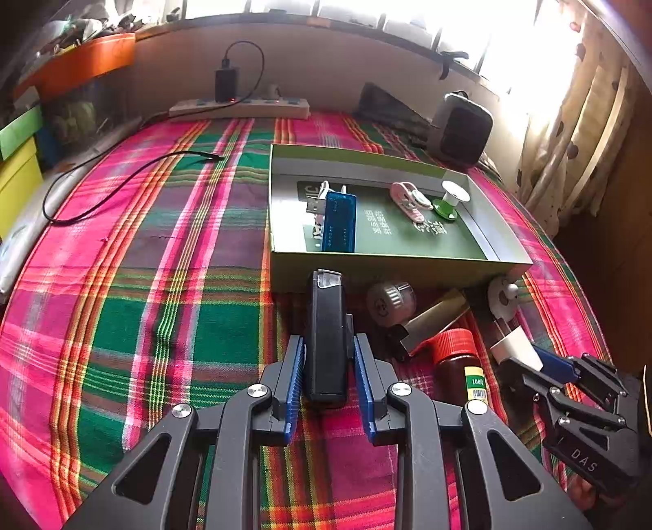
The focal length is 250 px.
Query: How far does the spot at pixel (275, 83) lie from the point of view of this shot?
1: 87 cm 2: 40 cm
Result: 2
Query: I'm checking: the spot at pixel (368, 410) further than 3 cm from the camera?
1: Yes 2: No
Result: 1
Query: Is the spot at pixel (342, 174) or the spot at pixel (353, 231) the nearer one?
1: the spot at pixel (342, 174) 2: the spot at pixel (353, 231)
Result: 2
